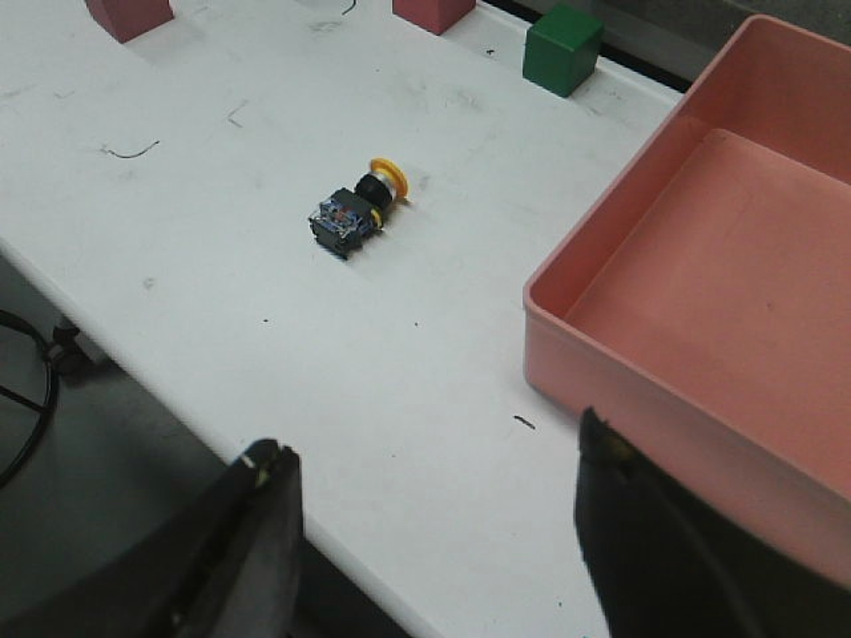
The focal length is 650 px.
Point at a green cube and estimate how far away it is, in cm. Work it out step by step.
Pixel: (563, 43)
Edges: (527, 32), (595, 65)
Apparent size = sqrt((595 - 527)**2 + (65 - 32)**2) = 76 px
Real size ~ 6.9 cm
Depth = focal length * real size / apparent size = 650 * 6.9 / 76 = 59.0 cm
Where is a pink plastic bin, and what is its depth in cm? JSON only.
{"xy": [689, 311], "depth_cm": 45.6}
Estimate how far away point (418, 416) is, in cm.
42.3
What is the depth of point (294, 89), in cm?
59.2
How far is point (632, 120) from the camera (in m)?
0.56
